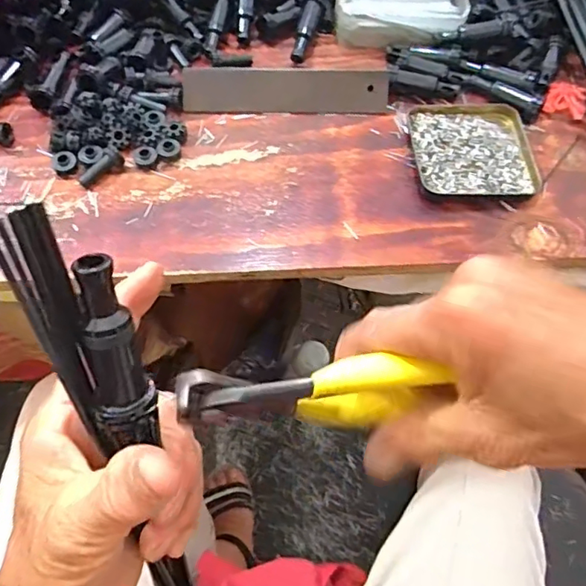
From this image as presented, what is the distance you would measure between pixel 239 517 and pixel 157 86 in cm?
61.8

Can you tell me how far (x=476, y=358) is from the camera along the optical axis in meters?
0.188

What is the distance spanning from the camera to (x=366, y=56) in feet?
1.639

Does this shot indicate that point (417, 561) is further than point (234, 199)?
Yes

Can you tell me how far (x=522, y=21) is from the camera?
1.666ft

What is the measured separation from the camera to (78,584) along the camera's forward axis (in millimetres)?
206

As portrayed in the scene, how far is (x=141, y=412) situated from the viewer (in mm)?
208

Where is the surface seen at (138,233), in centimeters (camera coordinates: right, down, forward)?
(-11.7, -4.5, 40.4)

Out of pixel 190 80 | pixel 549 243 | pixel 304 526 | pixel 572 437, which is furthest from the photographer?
pixel 304 526

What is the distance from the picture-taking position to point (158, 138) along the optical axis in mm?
435

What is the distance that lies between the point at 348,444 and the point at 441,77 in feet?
2.457

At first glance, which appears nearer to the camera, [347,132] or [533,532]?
[347,132]

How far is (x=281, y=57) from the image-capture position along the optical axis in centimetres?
50.3

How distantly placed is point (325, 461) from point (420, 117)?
2.426 feet

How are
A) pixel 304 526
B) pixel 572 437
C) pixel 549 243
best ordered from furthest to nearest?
1. pixel 304 526
2. pixel 549 243
3. pixel 572 437

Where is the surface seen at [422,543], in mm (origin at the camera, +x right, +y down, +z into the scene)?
(118, 229, 506)

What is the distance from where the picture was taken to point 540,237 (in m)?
0.417

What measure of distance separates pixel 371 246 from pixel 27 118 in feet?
1.011

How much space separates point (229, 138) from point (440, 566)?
41.1 cm

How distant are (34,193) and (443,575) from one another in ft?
1.524

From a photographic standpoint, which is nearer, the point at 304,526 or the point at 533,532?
the point at 533,532

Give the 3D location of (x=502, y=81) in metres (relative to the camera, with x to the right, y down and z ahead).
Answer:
(0.186, -0.188, 0.477)

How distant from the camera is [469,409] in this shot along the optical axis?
0.204m
